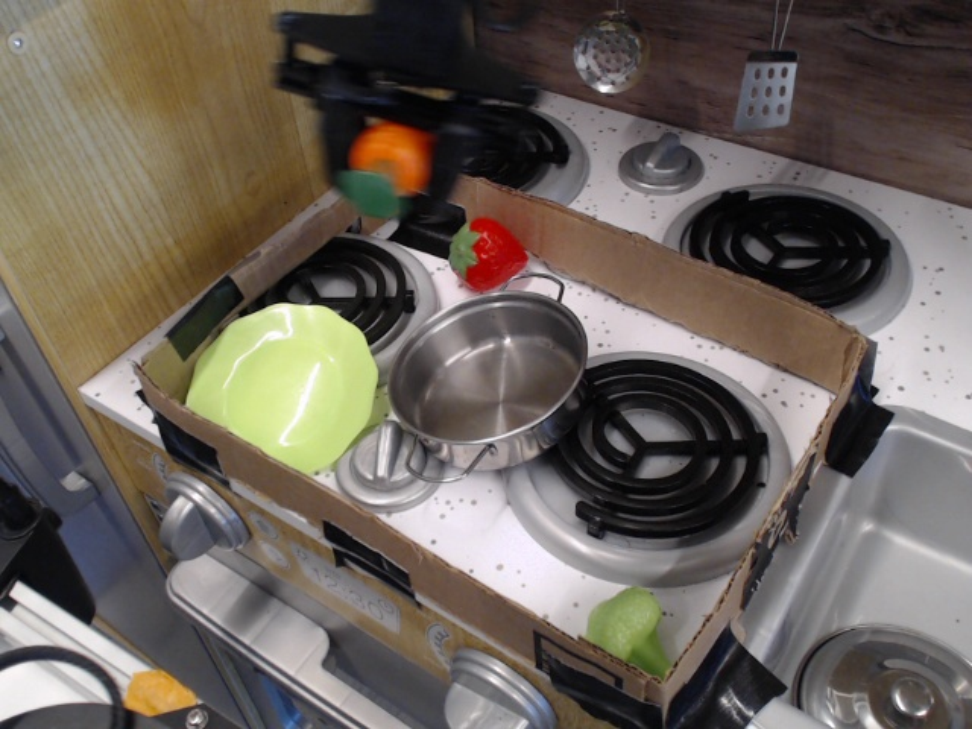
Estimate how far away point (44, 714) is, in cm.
27.2
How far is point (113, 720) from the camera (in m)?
0.269
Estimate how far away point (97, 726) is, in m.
0.268
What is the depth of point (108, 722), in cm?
26.9
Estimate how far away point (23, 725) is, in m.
0.270
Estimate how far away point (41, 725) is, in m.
0.270
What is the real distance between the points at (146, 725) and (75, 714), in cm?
2.3
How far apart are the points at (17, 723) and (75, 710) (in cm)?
1.6
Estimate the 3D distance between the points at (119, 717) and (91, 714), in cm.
0.9
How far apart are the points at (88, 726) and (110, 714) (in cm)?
0.6
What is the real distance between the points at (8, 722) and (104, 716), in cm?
2.8
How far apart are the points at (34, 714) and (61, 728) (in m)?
0.011
